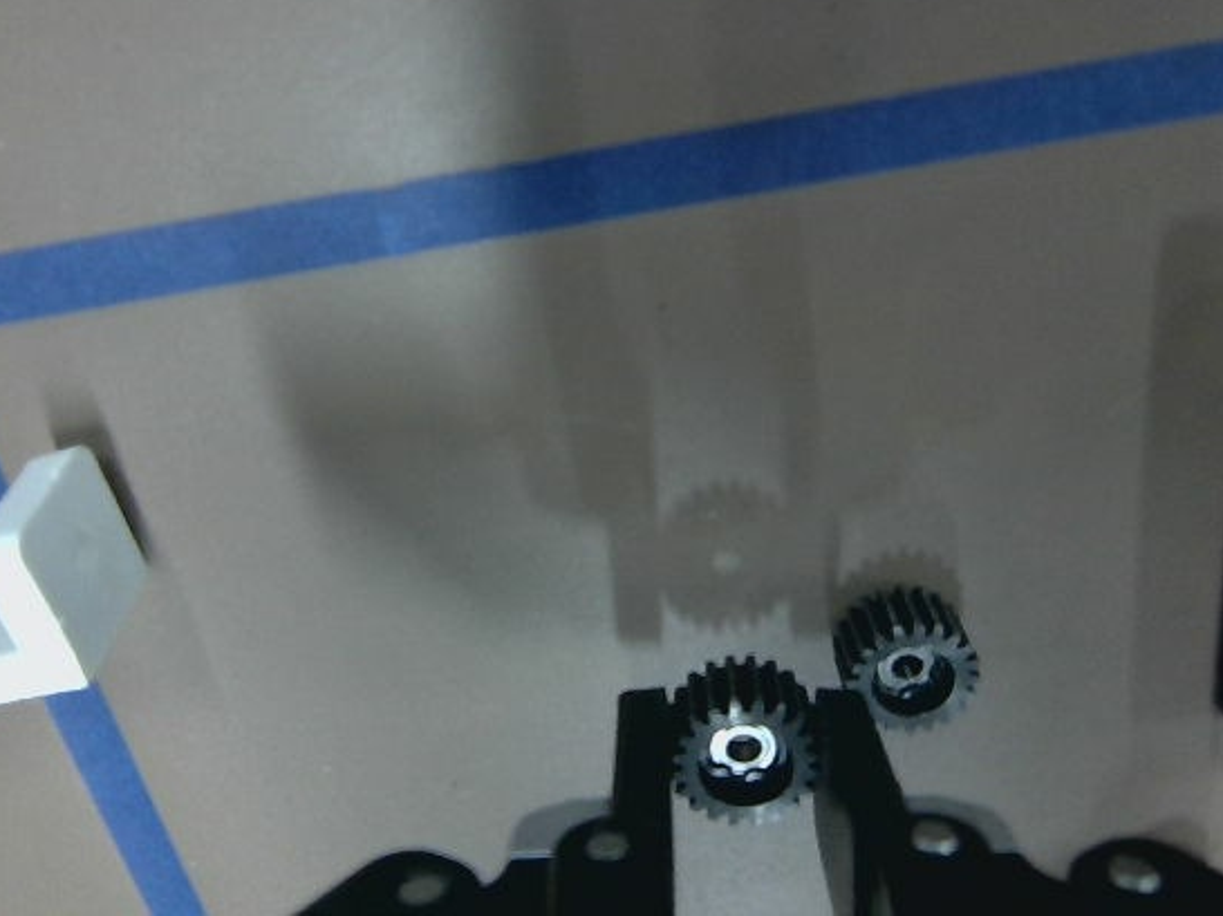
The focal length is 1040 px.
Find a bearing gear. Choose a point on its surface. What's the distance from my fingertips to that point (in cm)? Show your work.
Where the fingertips would meet: at (740, 754), depth ≈ 16.0 cm
Bearing gear: at (906, 652), depth ≈ 16.4 cm
Forward = object depth - fingertip depth = 16.4 - 16.0 = 0.4 cm
Right of the fingertips ≈ 2.6 cm
Down from the fingertips ≈ -1.5 cm
Total distance = sqrt(forward^2 + right^2 + down^2) = sqrt(0.4^2 + 2.6^2 + (-1.5)^2) = 3.0 cm
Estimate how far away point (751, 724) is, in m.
0.154
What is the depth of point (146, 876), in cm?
18.5
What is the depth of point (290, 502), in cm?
15.8
